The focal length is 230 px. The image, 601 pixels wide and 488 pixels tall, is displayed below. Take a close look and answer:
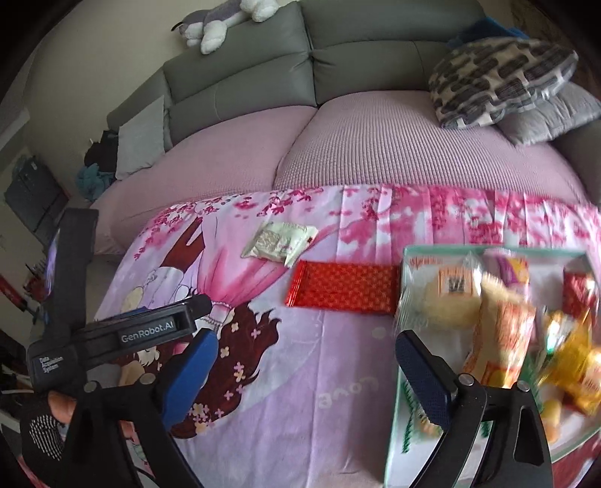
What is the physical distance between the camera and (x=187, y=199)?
492mm

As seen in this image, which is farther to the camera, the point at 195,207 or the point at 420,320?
the point at 195,207

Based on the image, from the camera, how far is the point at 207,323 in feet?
0.854

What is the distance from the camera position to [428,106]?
16.16 inches

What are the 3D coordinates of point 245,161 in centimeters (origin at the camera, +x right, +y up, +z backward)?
(-14.1, 24.6, -49.9)

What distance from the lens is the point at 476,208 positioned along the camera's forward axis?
0.245m

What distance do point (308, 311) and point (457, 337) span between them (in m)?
0.151

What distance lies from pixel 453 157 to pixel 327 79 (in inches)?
24.21

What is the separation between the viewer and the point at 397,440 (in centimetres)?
13.8

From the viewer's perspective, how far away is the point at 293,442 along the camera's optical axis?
16.3 centimetres

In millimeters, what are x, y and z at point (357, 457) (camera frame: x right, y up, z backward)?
(44, -163, -142)

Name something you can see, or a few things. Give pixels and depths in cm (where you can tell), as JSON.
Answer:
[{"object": "patterned pillow", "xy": [499, 78]}, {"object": "grey pillow", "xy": [140, 138], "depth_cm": 83.4}, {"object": "pale packet", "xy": [280, 244], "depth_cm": 27.7}, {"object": "plush toy", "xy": [225, 18]}]

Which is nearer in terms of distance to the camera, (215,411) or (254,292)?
(215,411)

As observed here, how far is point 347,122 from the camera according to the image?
459mm

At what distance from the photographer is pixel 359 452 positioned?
144 mm

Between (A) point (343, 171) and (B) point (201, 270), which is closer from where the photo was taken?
(B) point (201, 270)

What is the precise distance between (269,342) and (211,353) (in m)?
0.132

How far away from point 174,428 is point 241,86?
1.045 metres
